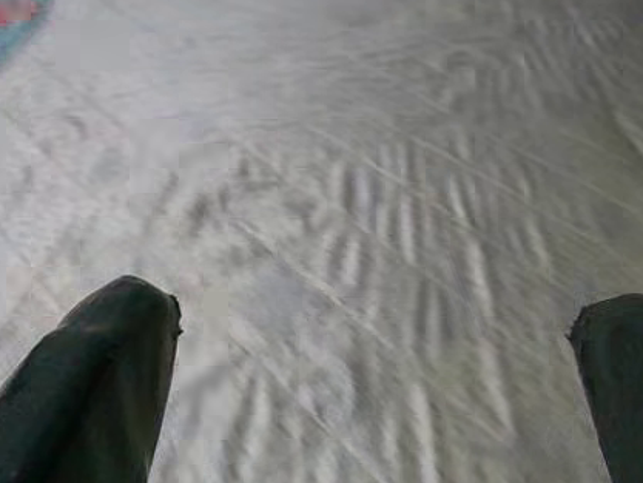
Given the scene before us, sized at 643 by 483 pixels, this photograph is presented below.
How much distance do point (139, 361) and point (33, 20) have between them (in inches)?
43.01

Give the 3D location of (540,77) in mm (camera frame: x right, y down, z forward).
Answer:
(338, -251, 987)

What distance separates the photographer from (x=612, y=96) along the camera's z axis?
37.83 inches

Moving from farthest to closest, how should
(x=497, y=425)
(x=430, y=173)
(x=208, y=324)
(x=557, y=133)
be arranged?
(x=557, y=133) > (x=430, y=173) > (x=208, y=324) > (x=497, y=425)

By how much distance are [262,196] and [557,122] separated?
17.66 inches

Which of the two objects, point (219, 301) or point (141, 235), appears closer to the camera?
point (219, 301)

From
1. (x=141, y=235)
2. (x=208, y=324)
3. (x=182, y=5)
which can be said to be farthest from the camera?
(x=182, y=5)

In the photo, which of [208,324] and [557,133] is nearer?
[208,324]

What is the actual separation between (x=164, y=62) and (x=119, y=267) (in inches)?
17.36

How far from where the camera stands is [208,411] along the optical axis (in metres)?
0.488

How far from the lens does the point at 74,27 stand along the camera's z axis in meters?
1.013

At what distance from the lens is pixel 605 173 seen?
2.626 ft

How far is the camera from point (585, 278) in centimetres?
64.3

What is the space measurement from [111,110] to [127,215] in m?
0.224

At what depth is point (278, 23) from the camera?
3.533 ft

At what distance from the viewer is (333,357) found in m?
0.537

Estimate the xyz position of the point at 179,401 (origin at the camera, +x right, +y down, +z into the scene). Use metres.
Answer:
(-0.113, 0.128, 0.493)

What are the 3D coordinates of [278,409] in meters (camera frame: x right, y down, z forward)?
(-0.034, 0.134, 0.493)

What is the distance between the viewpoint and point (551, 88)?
3.160 feet

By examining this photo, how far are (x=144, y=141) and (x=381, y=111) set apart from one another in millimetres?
317

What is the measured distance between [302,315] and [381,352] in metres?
0.081

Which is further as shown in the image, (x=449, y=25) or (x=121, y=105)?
(x=449, y=25)

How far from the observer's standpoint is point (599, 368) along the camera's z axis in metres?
0.097
